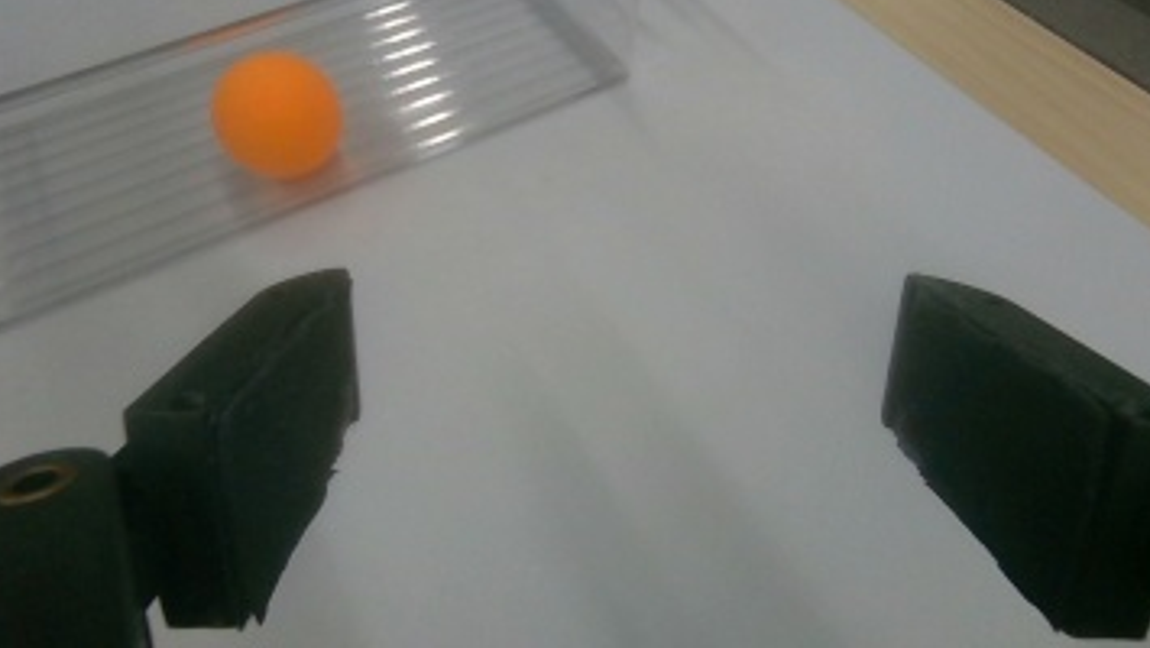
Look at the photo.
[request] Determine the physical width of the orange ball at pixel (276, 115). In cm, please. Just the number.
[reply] 4.0
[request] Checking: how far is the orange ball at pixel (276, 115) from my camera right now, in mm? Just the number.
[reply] 222
